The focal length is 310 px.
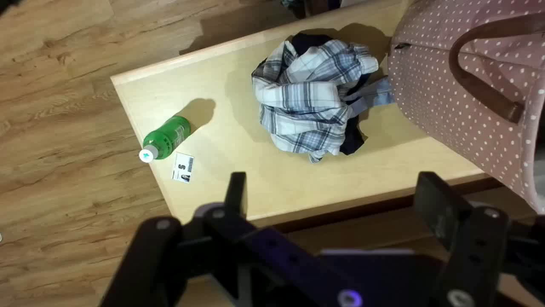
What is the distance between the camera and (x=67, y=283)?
1715mm

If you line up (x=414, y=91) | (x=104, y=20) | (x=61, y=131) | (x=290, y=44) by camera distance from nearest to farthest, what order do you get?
(x=414, y=91) → (x=290, y=44) → (x=104, y=20) → (x=61, y=131)

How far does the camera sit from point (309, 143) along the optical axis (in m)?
0.677

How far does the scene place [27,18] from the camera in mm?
1221

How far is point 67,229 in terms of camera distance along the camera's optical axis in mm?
1582

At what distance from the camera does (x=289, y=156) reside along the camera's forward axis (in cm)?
85.1

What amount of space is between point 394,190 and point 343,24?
45.9 cm

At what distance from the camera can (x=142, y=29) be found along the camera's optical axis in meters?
1.201

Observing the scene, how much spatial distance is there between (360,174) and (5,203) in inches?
68.38

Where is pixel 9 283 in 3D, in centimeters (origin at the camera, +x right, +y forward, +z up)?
(-147.6, 174.5, -71.9)

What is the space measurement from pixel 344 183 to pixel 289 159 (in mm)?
168

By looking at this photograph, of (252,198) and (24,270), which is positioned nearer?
(252,198)

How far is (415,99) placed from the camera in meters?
0.635

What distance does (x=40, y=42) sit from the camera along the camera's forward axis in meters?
1.254

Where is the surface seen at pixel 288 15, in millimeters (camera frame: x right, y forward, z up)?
(53, 1155, 514)

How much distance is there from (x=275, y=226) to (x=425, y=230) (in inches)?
22.07

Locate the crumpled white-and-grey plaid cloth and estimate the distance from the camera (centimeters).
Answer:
(305, 100), 62.8 centimeters

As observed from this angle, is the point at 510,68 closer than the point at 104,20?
Yes
